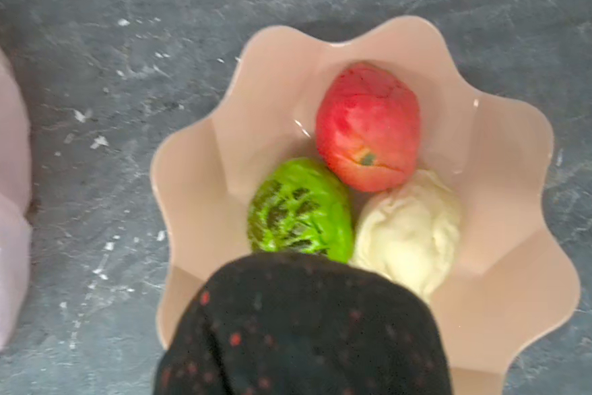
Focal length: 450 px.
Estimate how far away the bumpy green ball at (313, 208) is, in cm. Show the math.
True span ≈ 5.8 cm
Edges: (252, 200), (351, 213)
Apparent span = √((351 − 252)² + (213 − 200)²) = 100 px
Depth = focal length × true span ÷ apparent span = 450 × 5.8 ÷ 100 = 26.1 cm
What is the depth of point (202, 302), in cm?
8.1
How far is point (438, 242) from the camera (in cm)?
26.4
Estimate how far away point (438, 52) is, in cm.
28.9
